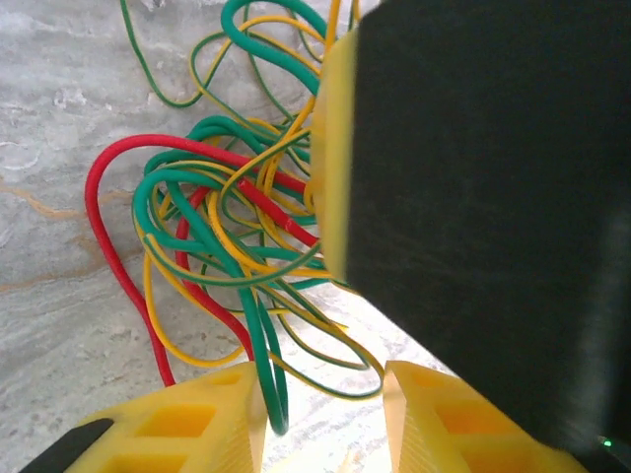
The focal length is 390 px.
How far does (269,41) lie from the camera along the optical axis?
13.7 cm

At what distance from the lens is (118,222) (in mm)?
109

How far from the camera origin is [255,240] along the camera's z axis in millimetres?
126

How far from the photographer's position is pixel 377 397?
15.4cm

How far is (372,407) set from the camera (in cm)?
15.3

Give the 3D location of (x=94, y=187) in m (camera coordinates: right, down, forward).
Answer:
(-0.060, -0.013, 0.102)

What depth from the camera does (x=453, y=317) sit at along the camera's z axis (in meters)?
0.05

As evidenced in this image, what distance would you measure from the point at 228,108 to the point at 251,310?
7.3 centimetres

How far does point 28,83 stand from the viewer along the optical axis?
0.10 m

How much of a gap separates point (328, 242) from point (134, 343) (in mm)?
81

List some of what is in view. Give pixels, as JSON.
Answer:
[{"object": "cables", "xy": [212, 222]}]

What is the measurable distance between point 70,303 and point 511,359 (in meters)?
0.10

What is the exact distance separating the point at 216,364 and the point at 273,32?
0.12 metres

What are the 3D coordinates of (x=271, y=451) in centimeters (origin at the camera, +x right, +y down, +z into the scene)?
(-1.6, 7.2, 12.9)

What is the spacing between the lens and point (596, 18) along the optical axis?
32 millimetres

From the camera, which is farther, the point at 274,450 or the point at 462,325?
the point at 274,450

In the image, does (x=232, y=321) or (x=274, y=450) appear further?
(x=274, y=450)

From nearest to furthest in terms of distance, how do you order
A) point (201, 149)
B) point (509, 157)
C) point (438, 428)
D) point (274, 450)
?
1. point (509, 157)
2. point (438, 428)
3. point (201, 149)
4. point (274, 450)
